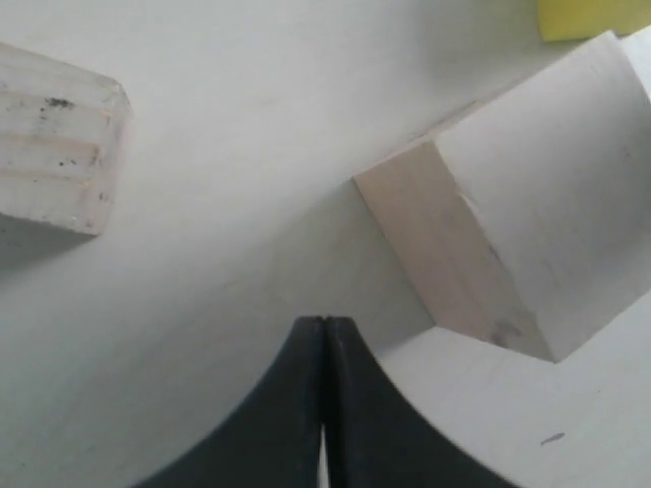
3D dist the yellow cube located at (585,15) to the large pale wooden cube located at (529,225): 5.2 inches.
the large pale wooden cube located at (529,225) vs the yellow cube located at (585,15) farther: The yellow cube.
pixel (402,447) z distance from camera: 2.6 inches.
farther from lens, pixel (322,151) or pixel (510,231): Pixel (322,151).
